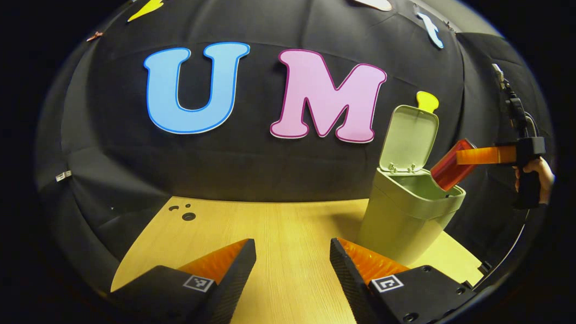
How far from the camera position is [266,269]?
1.196ft

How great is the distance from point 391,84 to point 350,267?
2.117ft

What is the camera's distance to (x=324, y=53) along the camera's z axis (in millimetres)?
407

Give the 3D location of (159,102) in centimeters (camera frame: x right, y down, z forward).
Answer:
(-37.4, -19.9, 37.8)

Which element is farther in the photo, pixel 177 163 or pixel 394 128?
pixel 177 163

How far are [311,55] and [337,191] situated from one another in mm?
545

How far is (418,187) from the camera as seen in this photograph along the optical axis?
43.5 cm

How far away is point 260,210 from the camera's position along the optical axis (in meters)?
0.621

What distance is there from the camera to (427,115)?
36.5 centimetres

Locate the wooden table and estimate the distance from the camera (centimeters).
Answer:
(279, 224), 55.2 centimeters

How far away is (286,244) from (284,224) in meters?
0.097

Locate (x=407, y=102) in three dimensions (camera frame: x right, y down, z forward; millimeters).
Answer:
(457, -263, 521)

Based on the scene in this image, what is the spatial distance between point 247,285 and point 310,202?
0.448 metres

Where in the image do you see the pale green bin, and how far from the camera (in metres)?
(410, 219), 0.265 metres

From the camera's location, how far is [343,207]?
2.208 feet

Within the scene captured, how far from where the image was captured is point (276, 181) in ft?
1.932

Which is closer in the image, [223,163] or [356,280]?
[356,280]

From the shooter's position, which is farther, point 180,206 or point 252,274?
point 180,206

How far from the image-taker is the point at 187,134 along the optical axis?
452 millimetres

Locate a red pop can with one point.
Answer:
(449, 173)
